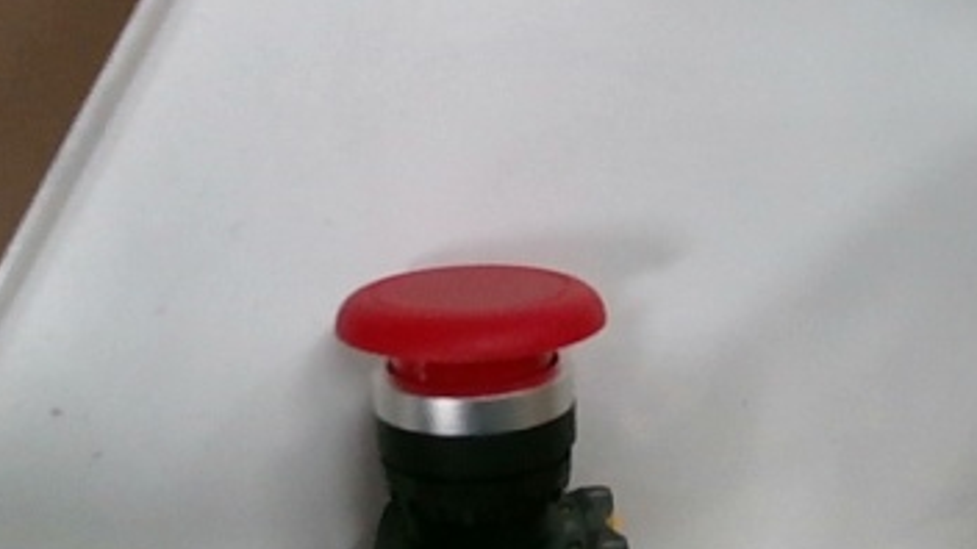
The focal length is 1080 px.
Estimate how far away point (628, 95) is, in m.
0.172
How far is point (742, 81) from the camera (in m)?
0.173
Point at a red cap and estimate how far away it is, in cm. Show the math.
Position in the image: (453, 328)
Endpoints: (340, 337), (603, 323)
Size in pixels = sqrt((603 - 340)**2 + (337 - 323)**2) = 263 px
Actual size ~ 3.8 cm
Distance from the camera = focal length * actual size / size in pixels = 1080 * 3.8 / 263 = 15.6 cm
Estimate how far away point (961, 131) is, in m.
0.177
